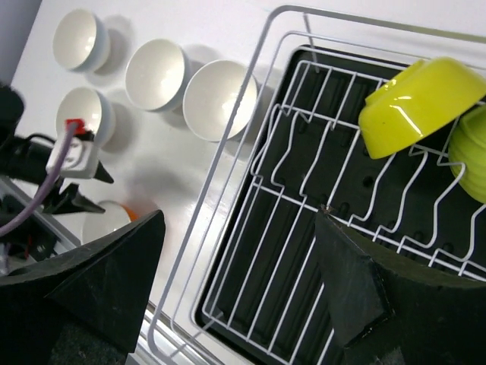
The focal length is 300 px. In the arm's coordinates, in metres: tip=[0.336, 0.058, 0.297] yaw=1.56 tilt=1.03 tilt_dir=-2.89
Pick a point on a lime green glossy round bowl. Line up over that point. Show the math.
Lime green glossy round bowl: at (468, 138)
Going straight down, the gripper lands at: (320, 214)
Error right in the image ≈ 0.139 m
Error up in the image ≈ 0.067 m
Image right, in the arm's axes = (cos(yaw), sin(yaw)) = (cos(1.56), sin(1.56)) = (0.011, 1.000)
Image up, in the arm's axes = (-sin(yaw), cos(yaw)) = (-1.000, 0.011)
Move = error right · image right + error up · image up = 0.139 · (0.011, 1.000) + 0.067 · (-1.000, 0.011) = (-0.065, 0.140) m
New position = tip + move = (0.336, 0.058) + (-0.065, 0.140) = (0.271, 0.198) m
Length of the move = √((-0.065)² + 0.140²) = 0.154 m
Lined up before the move (within 0.02 m)? 0.154 ≥ 0.02, so no
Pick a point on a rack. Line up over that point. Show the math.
Rack: at (257, 182)
Going straight down, the gripper lands at: (320, 214)
Error right in the image ≈ -0.082 m
Error up in the image ≈ 0.041 m
Image right, in the arm's axes = (cos(yaw), sin(yaw)) = (cos(1.56), sin(1.56)) = (0.011, 1.000)
Image up, in the arm's axes = (-sin(yaw), cos(yaw)) = (-1.000, 0.011)
Move = error right · image right + error up · image up = -0.082 · (0.011, 1.000) + 0.041 · (-1.000, 0.011) = (-0.042, -0.082) m
New position = tip + move = (0.336, 0.058) + (-0.042, -0.082) = (0.294, -0.024) m
Length of the move = √((-0.042)² + (-0.082)²) = 0.092 m
Lined up before the move (within 0.02 m)? 0.092 ≥ 0.02, so no
